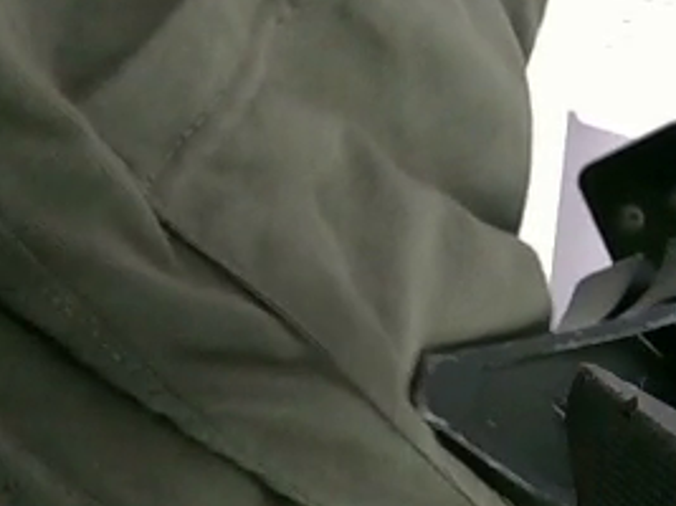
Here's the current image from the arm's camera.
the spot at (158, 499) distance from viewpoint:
125mm
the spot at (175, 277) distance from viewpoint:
138mm
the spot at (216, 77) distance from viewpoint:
167mm
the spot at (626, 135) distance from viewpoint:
727mm
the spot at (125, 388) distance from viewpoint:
126mm
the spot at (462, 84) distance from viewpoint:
221mm
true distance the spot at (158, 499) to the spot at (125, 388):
15mm
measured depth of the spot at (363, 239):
183mm
